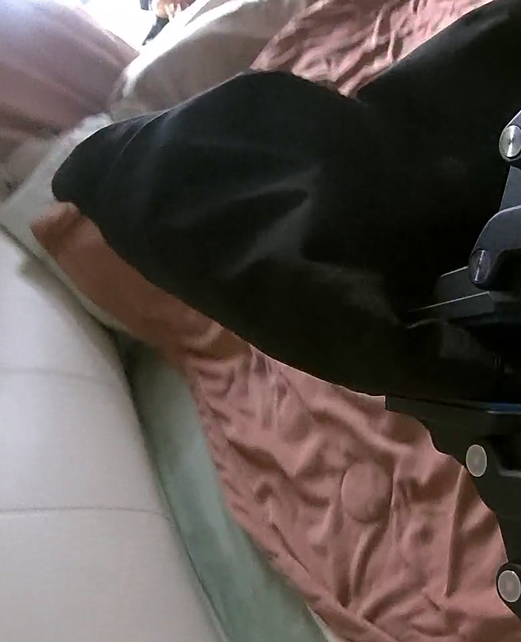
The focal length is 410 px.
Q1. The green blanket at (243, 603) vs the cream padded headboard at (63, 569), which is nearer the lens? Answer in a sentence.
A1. From the camera's viewpoint, the closer of the green blanket at (243, 603) and the cream padded headboard at (63, 569) is the cream padded headboard.

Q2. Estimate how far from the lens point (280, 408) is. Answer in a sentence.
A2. Seen from the camera, point (280, 408) lies at a depth of 422 mm.

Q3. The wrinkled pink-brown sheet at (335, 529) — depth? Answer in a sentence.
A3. From where the picture was taken, the wrinkled pink-brown sheet at (335, 529) is about 316 mm away.

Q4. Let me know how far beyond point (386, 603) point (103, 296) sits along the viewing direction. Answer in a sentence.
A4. Along the optical axis, point (103, 296) is offset behind point (386, 603) by 403 mm.

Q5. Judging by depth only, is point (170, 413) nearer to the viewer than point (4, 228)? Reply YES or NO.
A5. YES

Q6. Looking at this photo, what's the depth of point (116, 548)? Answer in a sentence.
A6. Along the camera's viewing axis, point (116, 548) is 340 mm out.

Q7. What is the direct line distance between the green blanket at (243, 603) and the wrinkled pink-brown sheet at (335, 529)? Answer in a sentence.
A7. The direct distance between the green blanket at (243, 603) and the wrinkled pink-brown sheet at (335, 529) works out to 147 mm.

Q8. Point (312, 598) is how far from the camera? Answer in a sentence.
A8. The estimated depth of point (312, 598) from the camera is 274 mm.

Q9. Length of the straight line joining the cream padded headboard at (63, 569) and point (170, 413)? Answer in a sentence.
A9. The distance from the cream padded headboard at (63, 569) to point (170, 413) is 307 mm.

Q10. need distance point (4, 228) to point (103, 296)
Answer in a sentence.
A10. In the real scene, point (4, 228) and point (103, 296) are separated by 457 mm, point to point.

